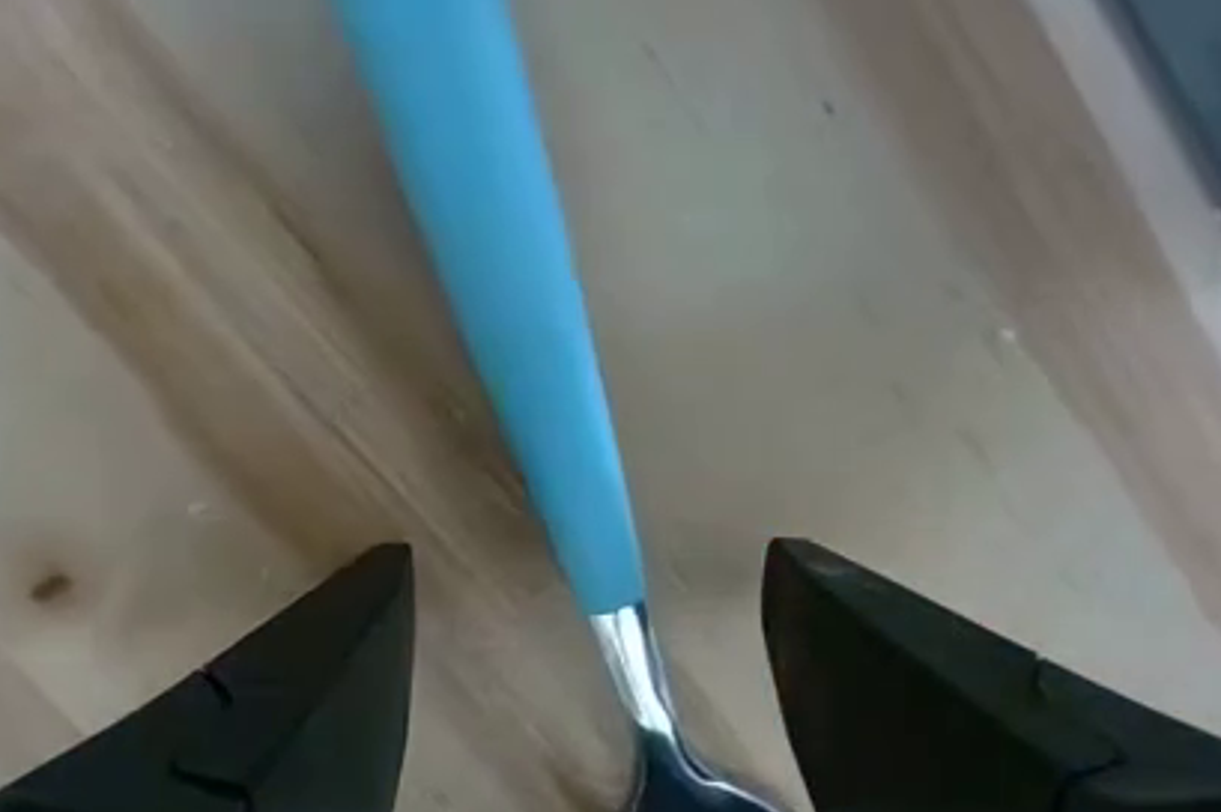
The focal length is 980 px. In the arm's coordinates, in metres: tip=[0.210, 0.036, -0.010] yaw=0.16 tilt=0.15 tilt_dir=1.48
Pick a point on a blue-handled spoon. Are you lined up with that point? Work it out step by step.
Blue-handled spoon: pixel (523, 410)
Spot straight below the gripper: (611, 594)
Error right in the picture ≈ -0.011 m
Error up in the picture ≈ 0.022 m
Picture right, in the arm's axes = (cos(yaw), sin(yaw)) = (cos(0.16), sin(0.16)) = (0.987, 0.159)
Picture up, in the arm's axes = (-sin(yaw), cos(yaw)) = (-0.159, 0.987)
Move = error right · picture right + error up · picture up = -0.011 · (0.987, 0.159) + 0.022 · (-0.159, 0.987) = (-0.014, 0.020) m
New position = tip + move = (0.210, 0.036) + (-0.014, 0.020) = (0.196, 0.056) m
Distance to move = √((-0.014)² + 0.020²) = 0.024 m
Lined up (within 0.02 m)? 0.024 ≥ 0.02, so no
